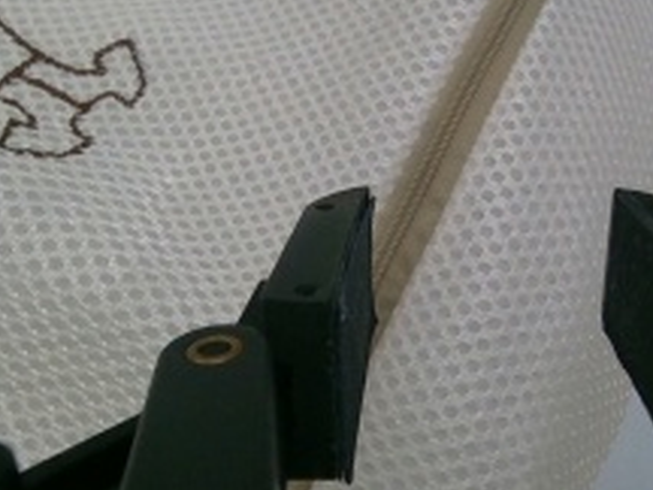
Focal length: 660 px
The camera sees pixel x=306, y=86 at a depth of 19.1 cm.
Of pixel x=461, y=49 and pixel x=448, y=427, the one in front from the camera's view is pixel x=448, y=427.
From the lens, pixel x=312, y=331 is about 7.7 cm away.
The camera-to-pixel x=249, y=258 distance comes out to 17.2 cm.
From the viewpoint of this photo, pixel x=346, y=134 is 17.9 cm away.
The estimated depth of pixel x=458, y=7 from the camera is 18.1 cm.
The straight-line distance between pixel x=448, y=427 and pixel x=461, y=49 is 10.0 cm.
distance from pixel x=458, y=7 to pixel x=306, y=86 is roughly 4.8 cm
